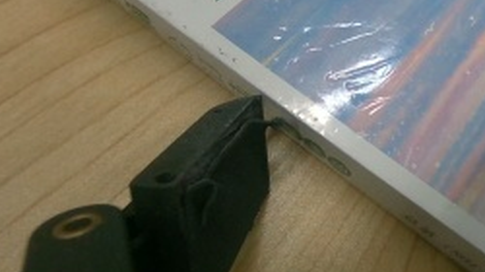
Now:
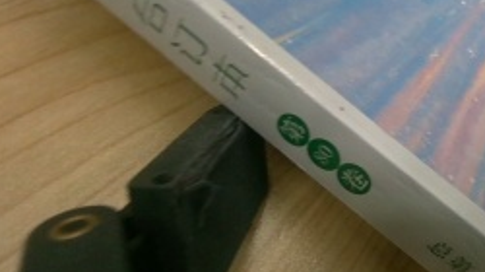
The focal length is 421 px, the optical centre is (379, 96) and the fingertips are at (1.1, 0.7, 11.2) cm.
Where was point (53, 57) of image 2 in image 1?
[78, 15]
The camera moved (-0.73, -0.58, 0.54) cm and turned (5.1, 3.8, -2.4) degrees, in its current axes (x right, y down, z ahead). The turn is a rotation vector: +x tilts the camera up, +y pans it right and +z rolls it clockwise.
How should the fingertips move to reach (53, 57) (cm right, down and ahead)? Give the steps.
Match in image 1: (78, 15)
Lens distortion: small, but the shift is too small to rely on once the turn is undone
Depth ≈ 10.3 cm
Right of the camera = (x - centre x) · depth / focal length = (53 - 379) · 10.3 / 421 = -8.0 cm
Down from the camera = (y - centre y) · depth / focal length = (57 - 96) · 10.3 / 421 = -1.0 cm
Offset = (right, down, depth) - fingertips = (-8.0, -1.0, 10.3) - (1.1, 0.7, 11.2) = (-9.1, -1.7, -0.9) cm
Would closing now pinch that exact spot? no
